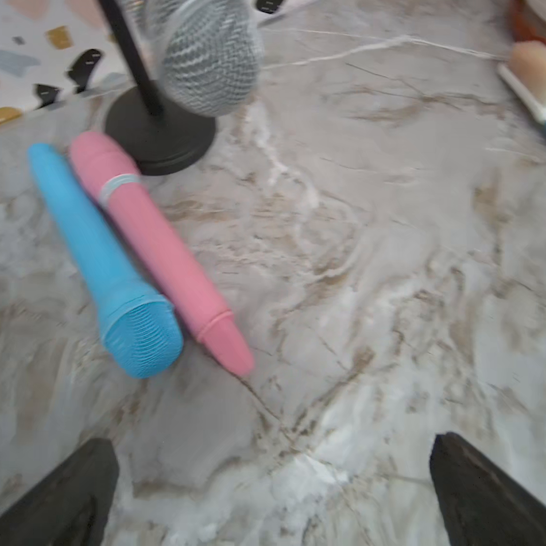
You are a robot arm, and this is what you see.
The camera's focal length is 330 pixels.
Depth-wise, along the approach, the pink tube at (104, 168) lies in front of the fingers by 201 millimeters.
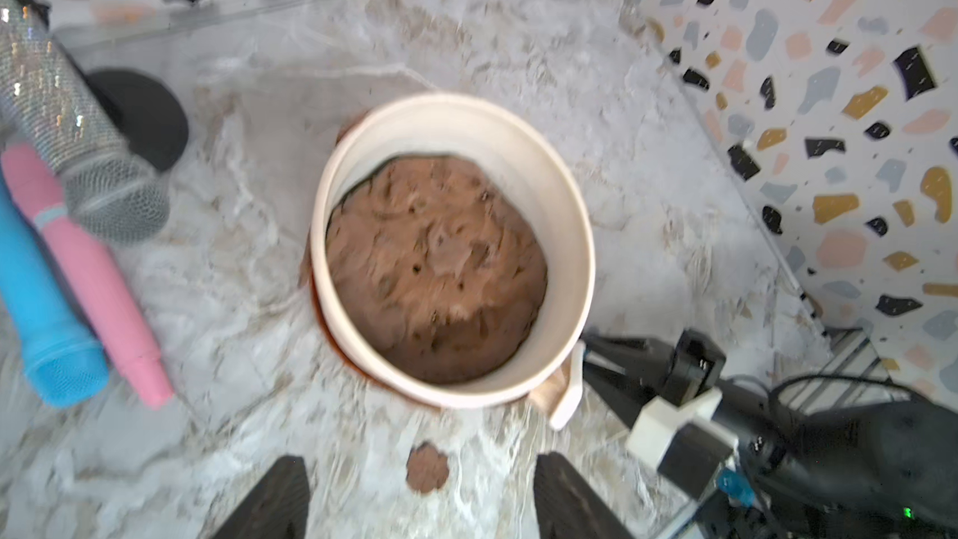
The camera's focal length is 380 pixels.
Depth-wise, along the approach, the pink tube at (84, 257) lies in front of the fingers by 222 millimeters.
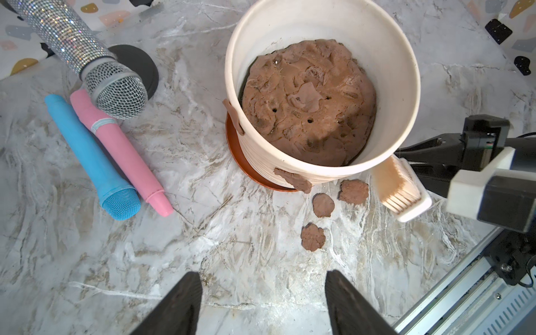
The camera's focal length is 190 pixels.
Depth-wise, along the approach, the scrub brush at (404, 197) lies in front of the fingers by 100 millimeters.
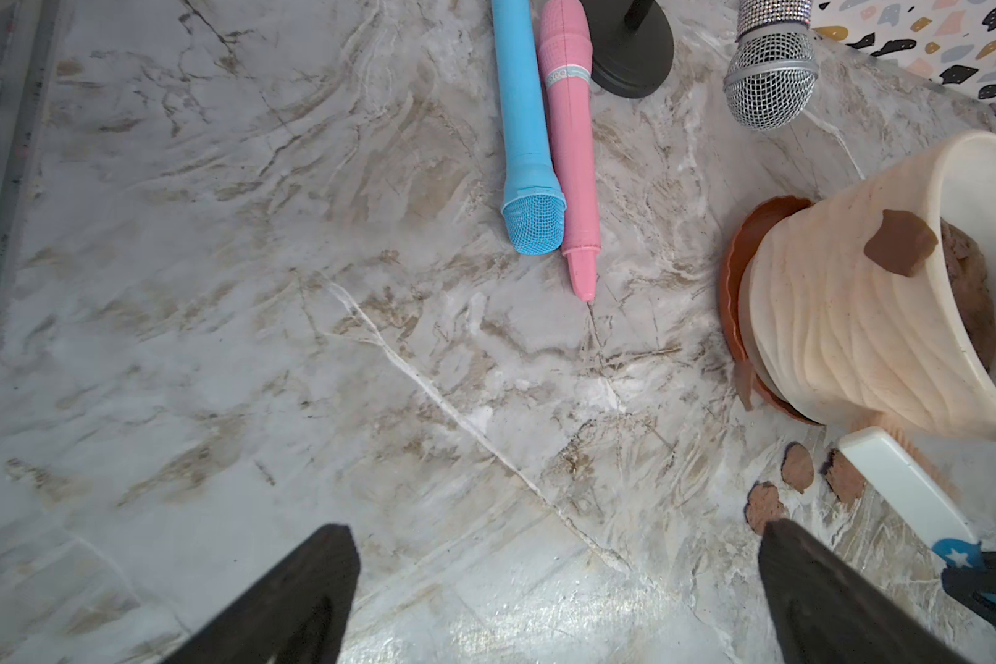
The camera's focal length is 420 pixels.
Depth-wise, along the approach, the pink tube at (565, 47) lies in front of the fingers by 323 millimeters.
